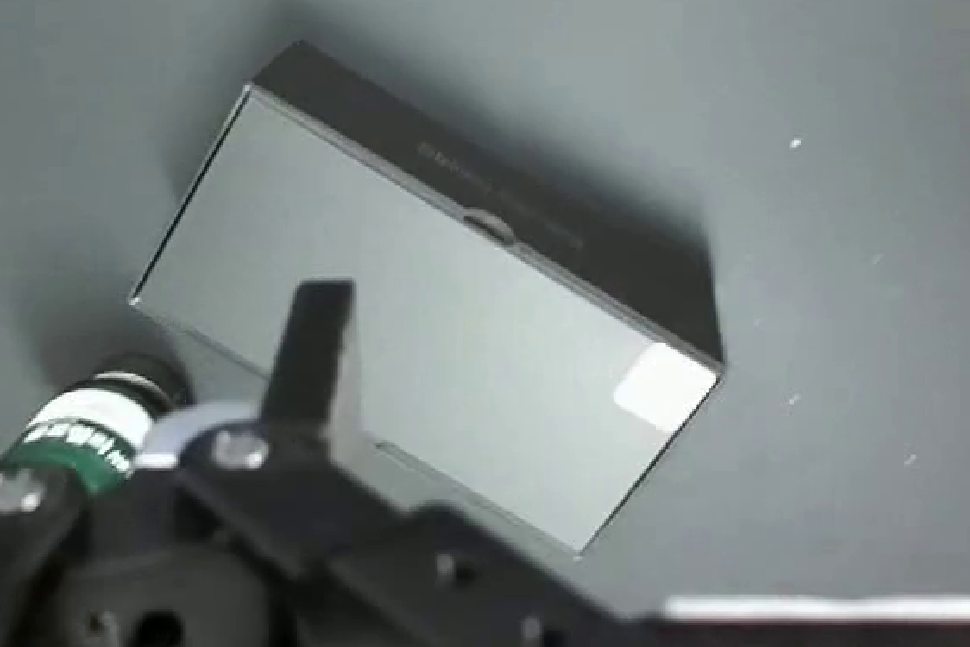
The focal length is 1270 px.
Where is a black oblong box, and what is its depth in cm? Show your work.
Pixel: (413, 285)
Edge pixels: (207, 155), (682, 429)
Apparent size = sqrt((682 - 207)^2 + (429 - 155)^2) = 548 px
True size: about 19.9 cm
Depth = focal length * true size / apparent size = 1270 * 19.9 / 548 = 46.1 cm
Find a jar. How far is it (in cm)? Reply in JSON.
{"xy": [78, 432], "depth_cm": 49.9}
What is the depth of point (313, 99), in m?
0.46
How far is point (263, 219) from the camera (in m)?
0.46
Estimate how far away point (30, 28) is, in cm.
52.7
